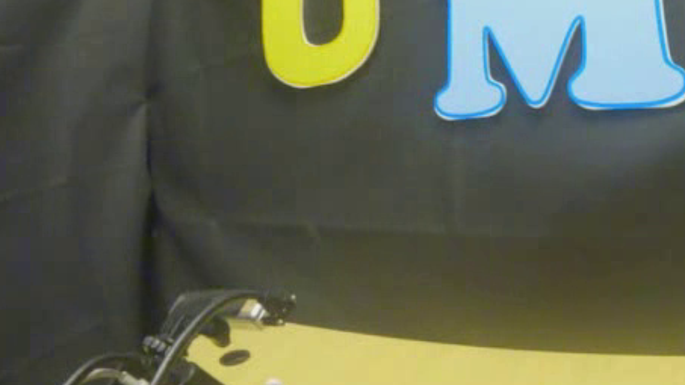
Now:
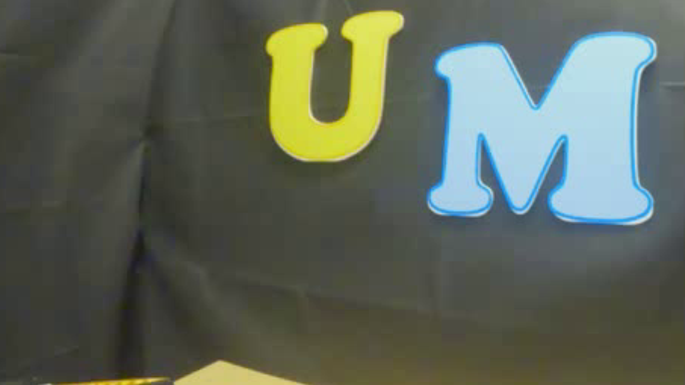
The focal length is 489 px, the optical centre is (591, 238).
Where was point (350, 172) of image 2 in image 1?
[351, 92]
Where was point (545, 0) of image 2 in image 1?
out of view
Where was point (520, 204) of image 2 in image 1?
[537, 96]
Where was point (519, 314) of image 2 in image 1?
[547, 226]
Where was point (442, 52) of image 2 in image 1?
out of view
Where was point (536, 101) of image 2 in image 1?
out of view
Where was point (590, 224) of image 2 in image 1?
[619, 110]
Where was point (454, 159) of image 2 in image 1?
[460, 58]
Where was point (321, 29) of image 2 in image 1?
out of view
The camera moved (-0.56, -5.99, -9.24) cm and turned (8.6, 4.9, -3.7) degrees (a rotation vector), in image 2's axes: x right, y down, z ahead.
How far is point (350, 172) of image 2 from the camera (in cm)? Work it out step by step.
In image 1: (351, 92)
Lens distortion: too large to triangulate
Depth by eye ≈ 76.5 cm
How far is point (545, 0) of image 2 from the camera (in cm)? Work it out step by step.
In image 1: out of view, so can't triangulate
Depth by eye ≈ 66.9 cm
